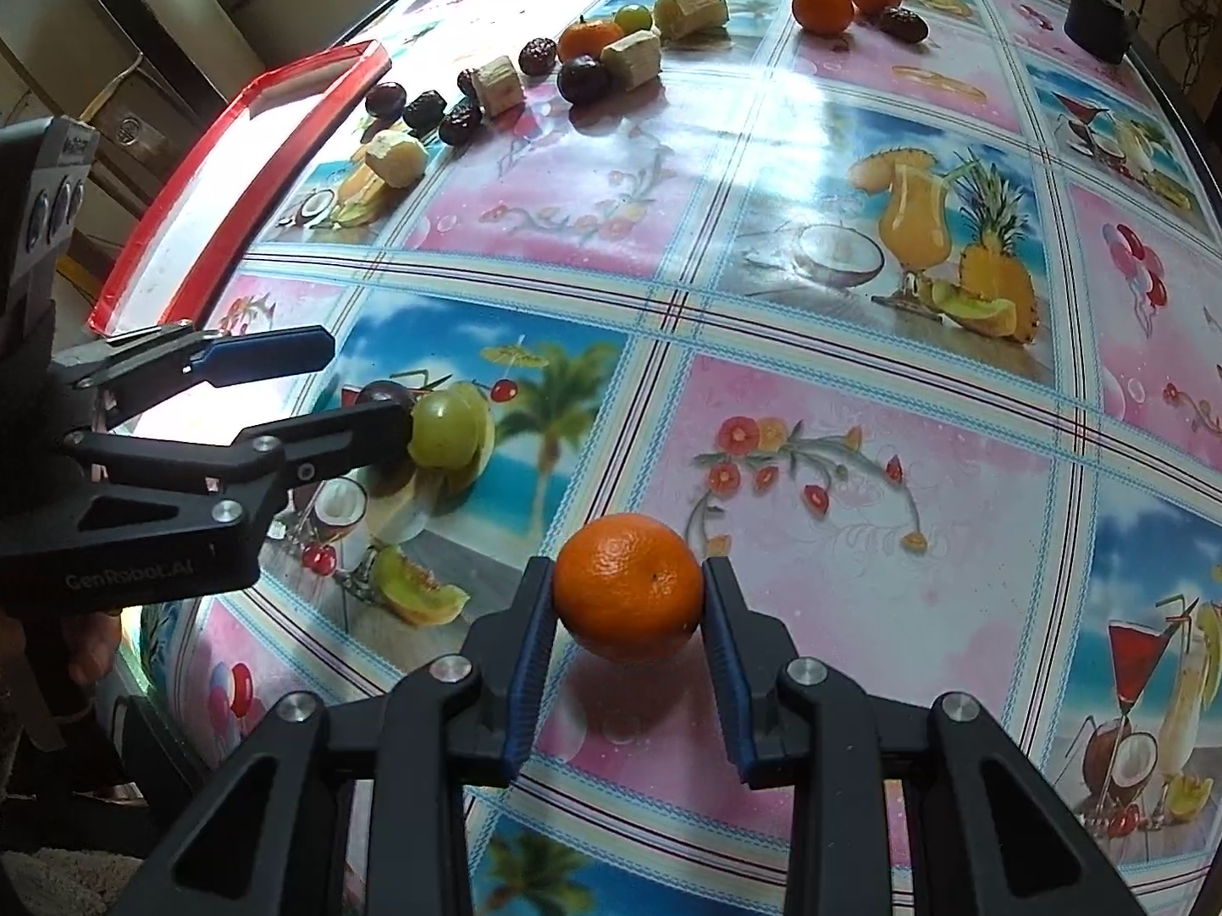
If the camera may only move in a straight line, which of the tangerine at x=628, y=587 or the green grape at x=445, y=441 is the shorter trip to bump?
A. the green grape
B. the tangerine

B.

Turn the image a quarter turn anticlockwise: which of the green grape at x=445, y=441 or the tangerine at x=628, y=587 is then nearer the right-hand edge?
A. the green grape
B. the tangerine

B.

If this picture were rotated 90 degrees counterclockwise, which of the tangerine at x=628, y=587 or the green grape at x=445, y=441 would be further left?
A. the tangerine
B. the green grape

B.

